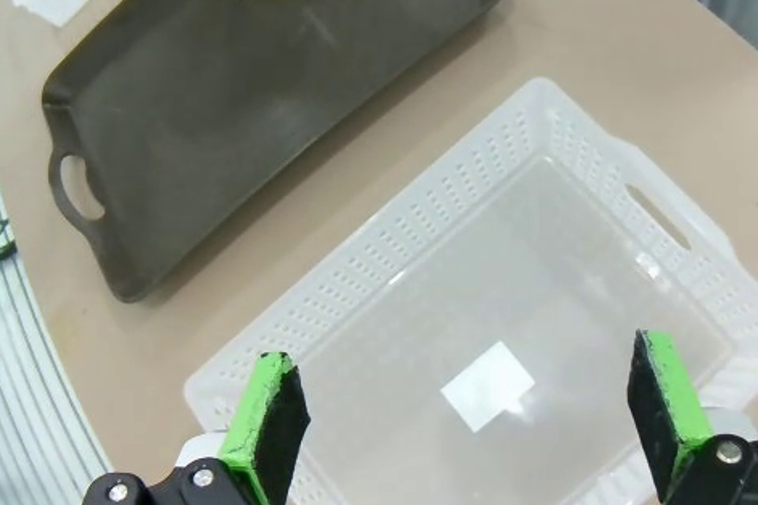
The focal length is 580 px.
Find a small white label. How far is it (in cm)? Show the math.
Location: (490, 390)
Edge pixels: (459, 414), (520, 364)
Span in pixels = sqrt((520 - 459)^2 + (414 - 364)^2) = 79 px
True span ≈ 5.1 cm
Distance from the camera = focal length * true span / span in pixels = 580 * 5.1 / 79 = 37.4 cm
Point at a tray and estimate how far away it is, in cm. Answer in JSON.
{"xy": [203, 87], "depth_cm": 46.3}
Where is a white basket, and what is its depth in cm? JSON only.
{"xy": [568, 261], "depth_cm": 37.7}
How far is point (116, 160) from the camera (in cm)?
46.0
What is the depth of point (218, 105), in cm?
45.4
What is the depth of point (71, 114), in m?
0.486
